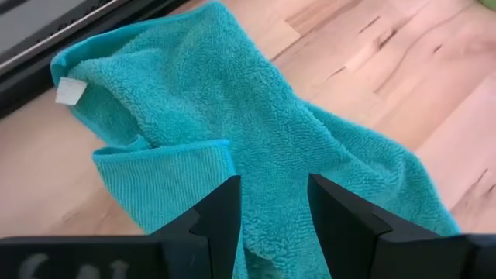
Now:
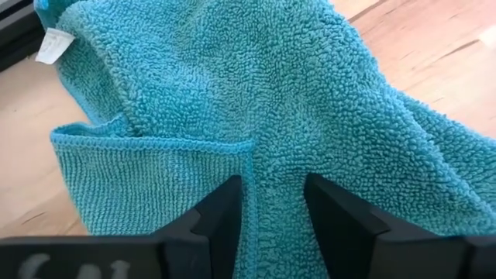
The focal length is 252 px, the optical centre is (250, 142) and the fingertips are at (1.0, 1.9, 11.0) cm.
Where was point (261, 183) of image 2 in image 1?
[237, 166]
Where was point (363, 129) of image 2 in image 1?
[289, 125]
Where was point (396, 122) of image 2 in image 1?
[305, 119]
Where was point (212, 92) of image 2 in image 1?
[196, 114]
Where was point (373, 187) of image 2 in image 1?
[300, 157]
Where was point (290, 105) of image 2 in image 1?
[246, 117]
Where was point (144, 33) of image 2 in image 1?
[143, 79]
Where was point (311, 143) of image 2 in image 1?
[263, 138]
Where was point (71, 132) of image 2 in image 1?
[110, 153]
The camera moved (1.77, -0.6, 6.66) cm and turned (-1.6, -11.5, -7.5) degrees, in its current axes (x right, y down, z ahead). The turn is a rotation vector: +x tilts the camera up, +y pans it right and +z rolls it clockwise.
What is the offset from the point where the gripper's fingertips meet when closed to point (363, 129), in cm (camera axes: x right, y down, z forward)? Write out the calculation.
In image 1: (289, 125)
Lens distortion: small, but there's too little parallax to triangulate reliably
Depth by eye ≈ 9.5 cm
Right of the camera = (x − centre x) × depth ÷ focal length = (363 − 250) × 9.5 ÷ 252 = 4.3 cm
Down from the camera = (y − centre y) × depth ÷ focal length = (129 − 142) × 9.5 ÷ 252 = -0.5 cm
From the fingertips = (right, down, depth) − fingertips = (4.3, -0.5, 9.5) − (1.0, 1.9, 11.0) = (3.3, -2.4, -1.5) cm
Is that point where the fingertips would close? no
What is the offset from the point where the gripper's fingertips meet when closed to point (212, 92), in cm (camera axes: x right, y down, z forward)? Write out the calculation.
In image 1: (196, 114)
Lens distortion: small
Corrected for the turn = (196, 114) rotated by (1.6, 11.5, 7.5) degrees = (252, 104)
Parallax in x = 252 − 212 = 40 px
Pixels from centre = 252 − 250 = 2 px
Depth = (focal length × move right − pixels from centre × move ahead) ÷ parallax = (252 × 1.77 − 2 × 6.66) ÷ 40 = (446.04 − 13.32) ÷ 40 = 432.72 ÷ 40 = 10.8 cm
Right of the camera = (x − centre x) × depth ÷ focal length = (212 − 250) × 10.8 ÷ 252 = -1.6 cm
Down from the camera = (y − centre y) × depth ÷ focal length = (92 − 142) × 10.8 ÷ 252 = -2.1 cm
From the fingertips = (right, down, depth) − fingertips = (-1.6, -2.1, 10.8) − (1.0, 1.9, 11.0) = (-2.6, -4.0, -0.2) cm
Is that point where the fingertips would close? no
